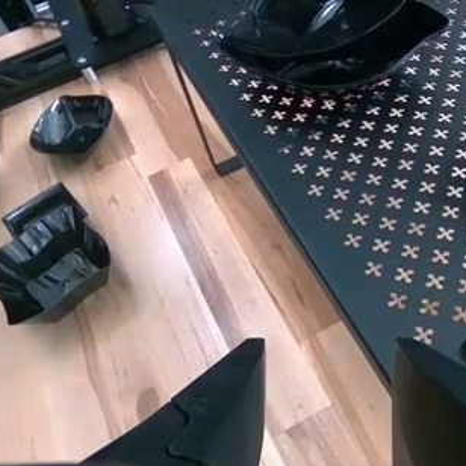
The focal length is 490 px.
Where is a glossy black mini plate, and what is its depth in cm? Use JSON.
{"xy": [351, 67], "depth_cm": 23.1}
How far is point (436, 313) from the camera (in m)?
0.170
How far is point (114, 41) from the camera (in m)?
0.580
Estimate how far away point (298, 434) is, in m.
0.306
